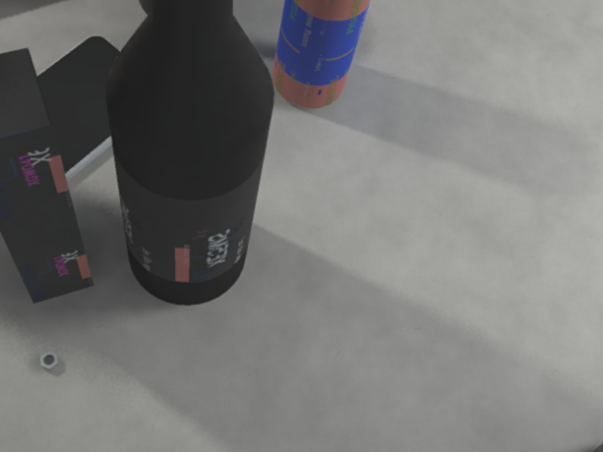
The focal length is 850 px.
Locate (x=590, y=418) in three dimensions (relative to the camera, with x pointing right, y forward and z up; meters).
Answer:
(0.186, 0.540, -0.123)

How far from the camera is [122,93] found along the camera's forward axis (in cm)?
36.4

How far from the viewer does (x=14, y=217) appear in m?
0.420

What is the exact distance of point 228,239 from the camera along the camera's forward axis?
0.463 meters

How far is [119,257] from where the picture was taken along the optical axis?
1.788ft

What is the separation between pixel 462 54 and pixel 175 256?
306 millimetres

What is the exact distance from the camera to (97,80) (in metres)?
0.589

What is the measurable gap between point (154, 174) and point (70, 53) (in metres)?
0.250

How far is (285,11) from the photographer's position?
54.0 cm

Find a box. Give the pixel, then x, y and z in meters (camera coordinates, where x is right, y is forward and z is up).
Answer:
(19, 168), at (-0.126, 0.382, 0.026)

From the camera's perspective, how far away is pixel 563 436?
533 mm

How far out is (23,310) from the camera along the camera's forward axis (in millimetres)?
523

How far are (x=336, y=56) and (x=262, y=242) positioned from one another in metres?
0.132

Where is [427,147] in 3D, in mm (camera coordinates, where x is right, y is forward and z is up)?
(91, 610, 57)

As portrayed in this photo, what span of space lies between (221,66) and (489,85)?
0.348 m
